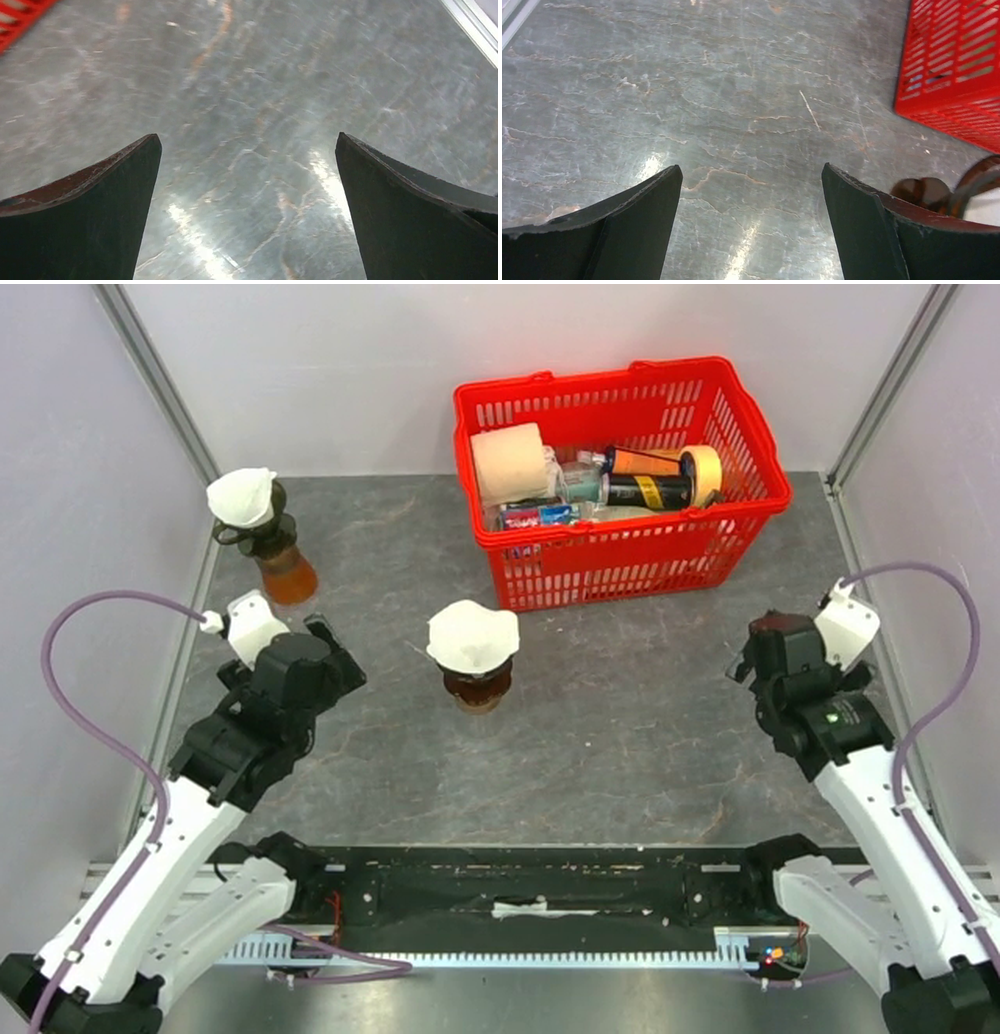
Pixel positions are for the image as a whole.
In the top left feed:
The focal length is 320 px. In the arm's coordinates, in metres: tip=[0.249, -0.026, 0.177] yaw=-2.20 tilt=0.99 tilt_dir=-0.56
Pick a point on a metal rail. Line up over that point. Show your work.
Metal rail: at (484, 31)
Spot straight below the gripper: (266, 140)
Offset right in the image ~ 0.215 m
Offset up in the image ~ 0.104 m
Image right, in the arm's axes = (cos(yaw), sin(yaw)) = (cos(-2.20), sin(-2.20)) = (-0.589, -0.808)
Image up, in the arm's axes = (-sin(yaw), cos(yaw)) = (0.808, -0.589)
Move = offset right * image right + offset up * image up = 0.215 * (-0.589, -0.808) + 0.104 * (0.808, -0.589) = (-0.043, -0.235) m
New position = tip + move = (0.249, -0.026) + (-0.043, -0.235) = (0.206, -0.261) m
Distance to move = sqrt((-0.043)**2 + (-0.235)**2) = 0.239 m
Lined up already (within 0.02 m)? 0.239 >= 0.02, so no
